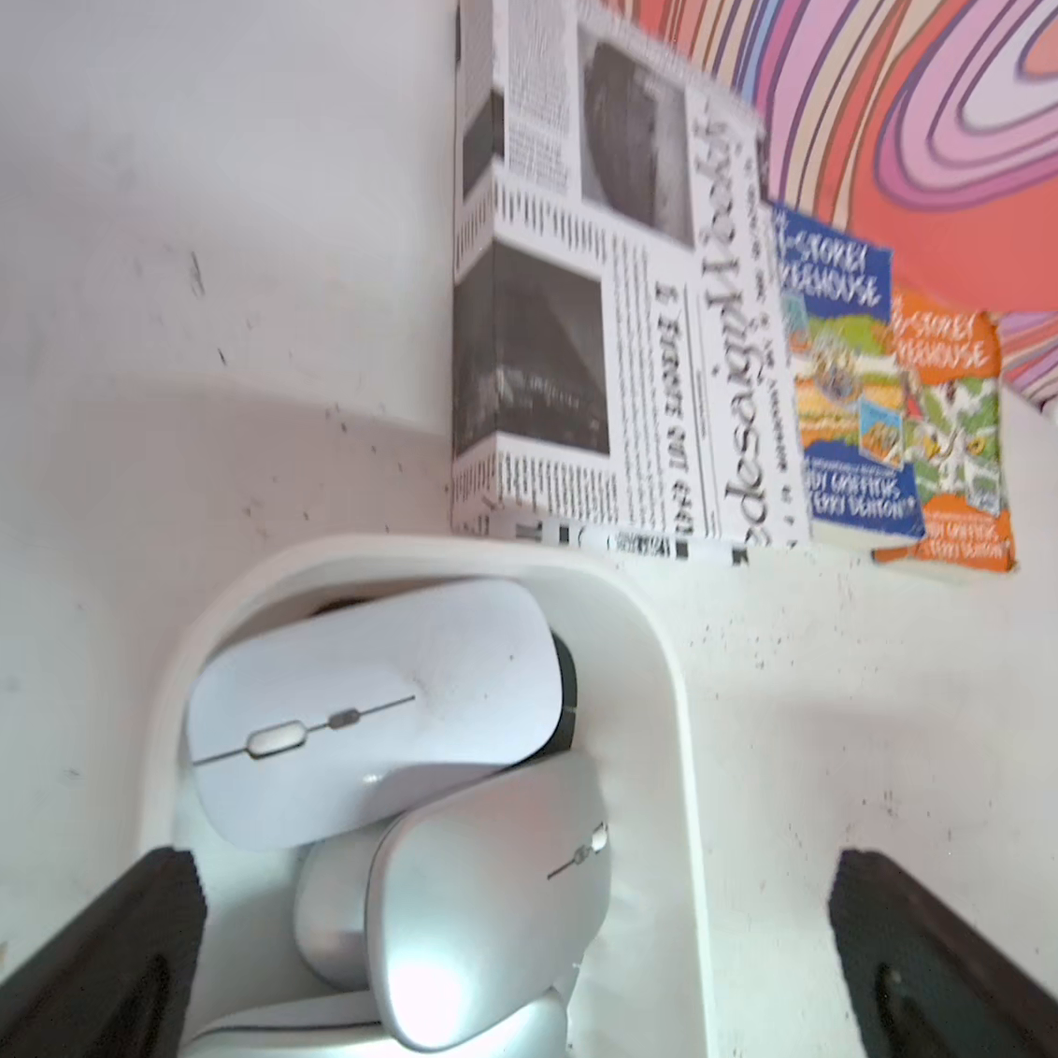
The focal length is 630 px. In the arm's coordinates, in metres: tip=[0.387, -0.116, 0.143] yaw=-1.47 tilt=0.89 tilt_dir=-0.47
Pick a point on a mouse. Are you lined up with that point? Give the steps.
Mouse: at (488, 883)
Where the gripper would land, going straight down: (334, 798)
Offset right in the image ~ 0.040 m
Offset up in the image ~ -0.022 m
Image right, in the arm's axes = (cos(yaw), sin(yaw)) = (cos(-1.47), sin(-1.47)) = (0.101, -0.995)
Image up, in the arm's axes = (-sin(yaw), cos(yaw)) = (0.995, 0.101)
Move = offset right * image right + offset up * image up = 0.040 * (0.101, -0.995) + (-0.022) * (0.995, 0.101) = (-0.018, -0.042) m
Target = tip + move = (0.387, -0.116) + (-0.018, -0.042) = (0.369, -0.158) m
Length of the move = sqrt((-0.018)**2 + (-0.042)**2) = 0.046 m
Lined up (within 0.02 m)? 0.046 >= 0.02, so no
